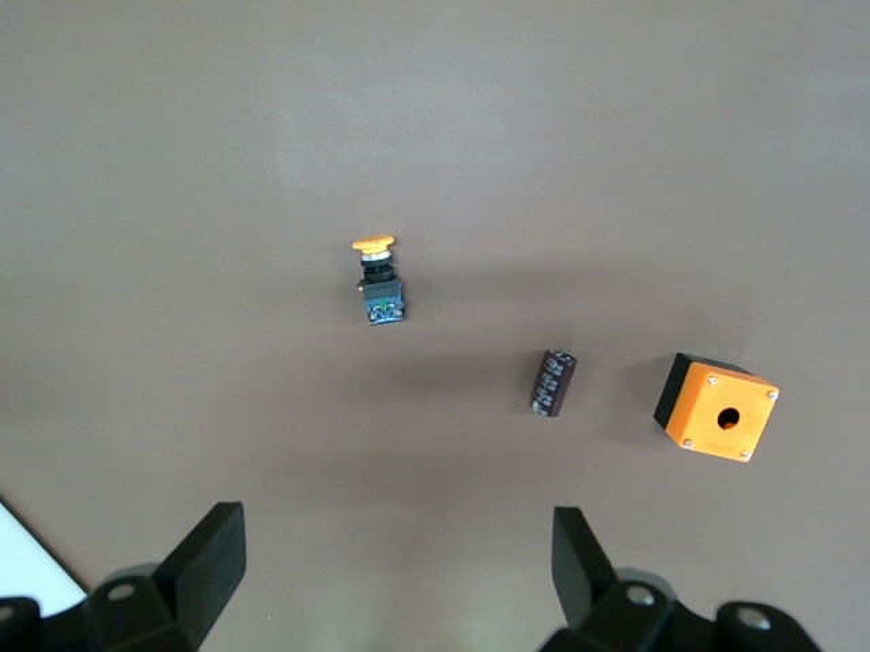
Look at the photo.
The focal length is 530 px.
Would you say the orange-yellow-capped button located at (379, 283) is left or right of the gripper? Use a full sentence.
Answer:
With the gripper as reference, the orange-yellow-capped button located at (379, 283) sits to the left.
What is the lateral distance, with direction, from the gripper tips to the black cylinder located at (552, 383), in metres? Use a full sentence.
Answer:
The horizontal offset in the image from the tool tip to the black cylinder located at (552, 383) is 0.126 m right.
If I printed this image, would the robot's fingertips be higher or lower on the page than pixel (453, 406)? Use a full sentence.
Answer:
The robot's fingertips are lower in the image.
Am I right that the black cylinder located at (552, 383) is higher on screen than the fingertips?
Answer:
Yes.
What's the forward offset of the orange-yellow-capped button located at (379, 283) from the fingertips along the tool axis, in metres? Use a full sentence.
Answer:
In the pointing direction, the distance still to close between the jaws and the orange-yellow-capped button located at (379, 283) is 0.336 m.
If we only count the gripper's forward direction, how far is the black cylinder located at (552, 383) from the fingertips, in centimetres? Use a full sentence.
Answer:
In the pointing direction, the distance still to close between the jaws and the black cylinder located at (552, 383) is 34.9 cm.
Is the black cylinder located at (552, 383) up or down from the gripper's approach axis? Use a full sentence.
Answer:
To aim directly at the black cylinder located at (552, 383), the end effector must shift, in its own frame, down.
